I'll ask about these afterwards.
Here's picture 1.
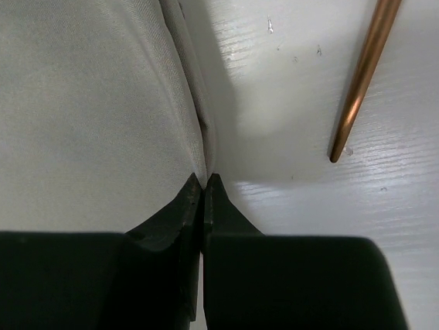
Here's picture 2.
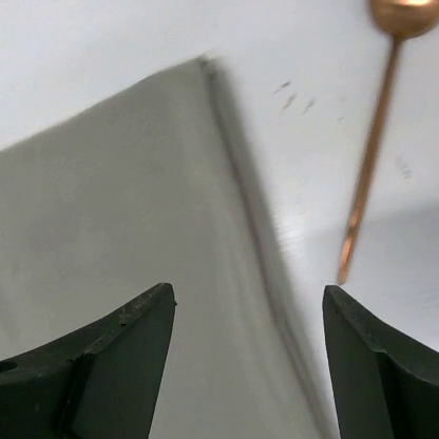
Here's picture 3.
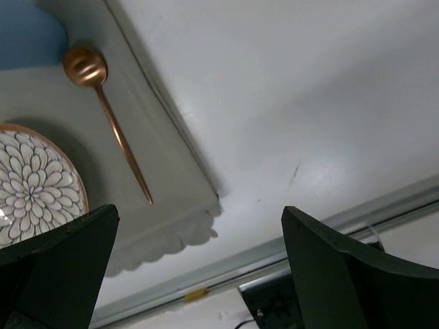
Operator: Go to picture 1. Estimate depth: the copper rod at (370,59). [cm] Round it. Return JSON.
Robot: {"result_cm": 12}
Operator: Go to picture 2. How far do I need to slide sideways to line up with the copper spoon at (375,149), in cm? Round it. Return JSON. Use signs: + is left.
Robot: {"left_cm": -8}
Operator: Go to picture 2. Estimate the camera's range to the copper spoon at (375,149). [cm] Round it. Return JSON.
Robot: {"result_cm": 27}
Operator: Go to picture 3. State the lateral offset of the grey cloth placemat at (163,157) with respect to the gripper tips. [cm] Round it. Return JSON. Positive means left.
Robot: {"left_cm": 6}
